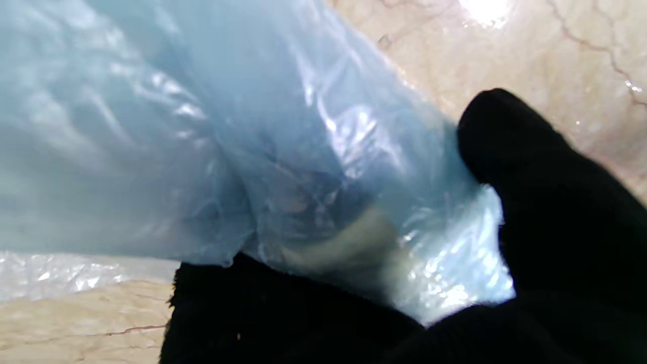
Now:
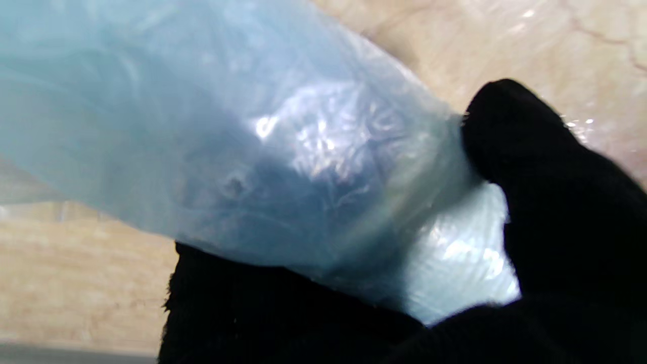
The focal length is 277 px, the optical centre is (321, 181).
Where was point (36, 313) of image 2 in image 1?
[18, 346]
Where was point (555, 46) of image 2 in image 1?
[548, 52]
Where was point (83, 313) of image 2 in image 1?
[71, 345]
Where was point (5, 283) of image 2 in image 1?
out of view
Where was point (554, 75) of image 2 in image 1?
[548, 79]
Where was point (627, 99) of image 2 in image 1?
[610, 102]
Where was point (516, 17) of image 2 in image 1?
[515, 26]
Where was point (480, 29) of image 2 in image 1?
[485, 36]
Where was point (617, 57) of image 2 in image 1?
[601, 63]
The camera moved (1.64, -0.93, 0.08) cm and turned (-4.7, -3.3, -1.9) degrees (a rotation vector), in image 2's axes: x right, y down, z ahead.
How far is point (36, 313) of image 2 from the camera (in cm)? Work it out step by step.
Same point in image 1: (18, 346)
Lens distortion: too large to triangulate
Depth ≈ 22.5 cm
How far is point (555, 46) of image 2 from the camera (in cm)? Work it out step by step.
Same point in image 1: (548, 52)
Lens distortion: small
With the camera's turn undone = (548, 52) rotated by (4.7, 3.3, 1.9) degrees = (592, 24)
Disparity in x = 592 - 555 = 37 px
Pixels from centre = 592 - 321 = 271 px
Depth = (focal length × move right - pixels from centre × move ahead) / disparity = (277 × 1.64 - 271 × 0.08) / 37 = (454.28 - 21.68) / 37 = 432.6 / 37 = 11.7 cm
